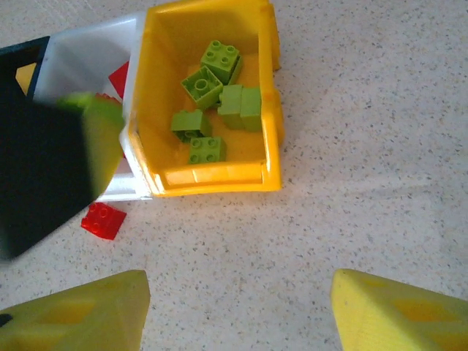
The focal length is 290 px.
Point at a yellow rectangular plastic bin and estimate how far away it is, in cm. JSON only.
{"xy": [180, 28], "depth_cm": 28.6}
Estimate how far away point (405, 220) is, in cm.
23.0
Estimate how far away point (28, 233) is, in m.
0.093
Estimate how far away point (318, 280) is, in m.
0.234
